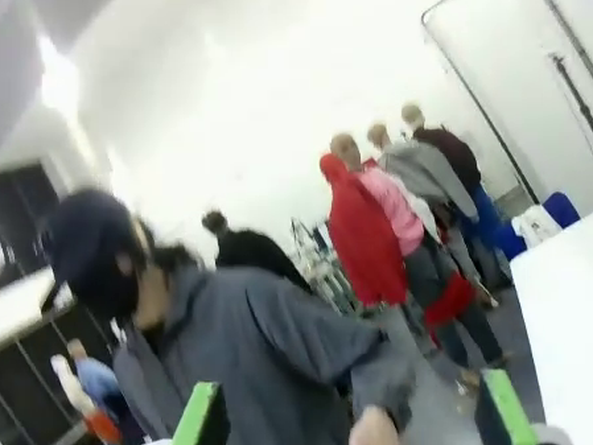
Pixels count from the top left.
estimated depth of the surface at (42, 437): 6027 millimeters.
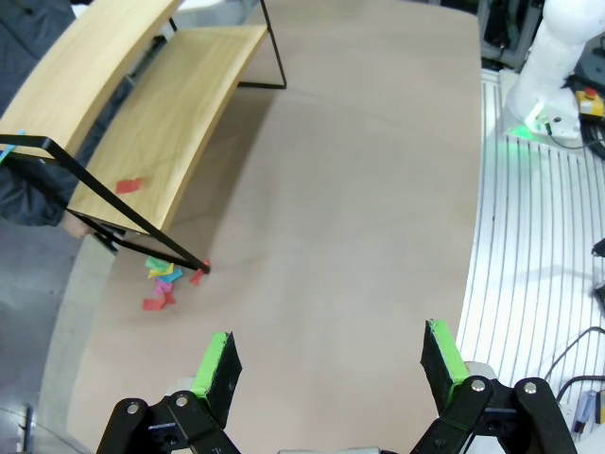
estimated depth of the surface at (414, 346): 456 millimeters.
